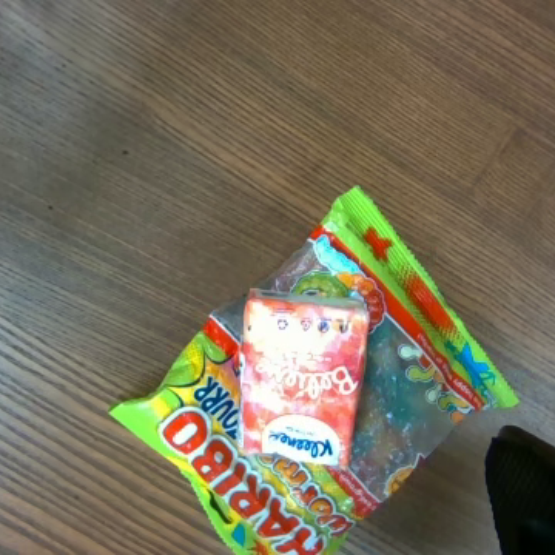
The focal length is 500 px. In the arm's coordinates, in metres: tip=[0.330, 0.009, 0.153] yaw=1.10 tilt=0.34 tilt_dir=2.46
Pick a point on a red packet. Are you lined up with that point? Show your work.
Red packet: pixel (304, 347)
Where the gripper would land: (217, 302)
Error right in the image ≈ 0.035 m
Error up in the image ≈ -0.010 m
Image right, in the arm's axes = (cos(yaw), sin(yaw)) = (cos(1.10), sin(1.10)) = (0.454, 0.891)
Image up, in the arm's axes = (-sin(yaw), cos(yaw)) = (-0.891, 0.454)
Move = error right × image right + error up × image up = 0.035 × (0.454, 0.891) + (-0.010) × (-0.891, 0.454) = (0.025, 0.027) m
Goal = tip + move = (0.330, 0.009) + (0.025, 0.027) = (0.355, 0.036) m
Length of the move = √(0.025² + 0.027²) = 0.037 m
Lined up (within 0.02 m)? 0.037 ≥ 0.02, so no
